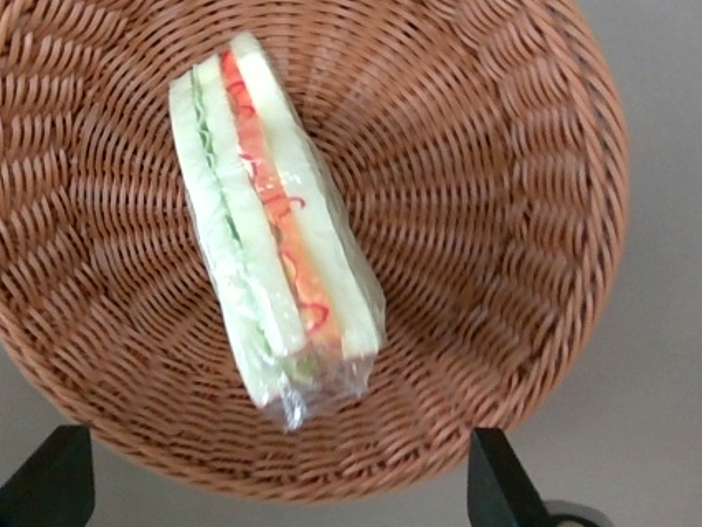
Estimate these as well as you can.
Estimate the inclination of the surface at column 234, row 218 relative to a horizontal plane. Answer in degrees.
42 degrees
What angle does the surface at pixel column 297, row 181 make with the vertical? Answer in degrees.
50 degrees
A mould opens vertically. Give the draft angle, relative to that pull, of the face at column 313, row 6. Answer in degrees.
87 degrees
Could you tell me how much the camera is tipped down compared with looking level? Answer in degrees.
70 degrees
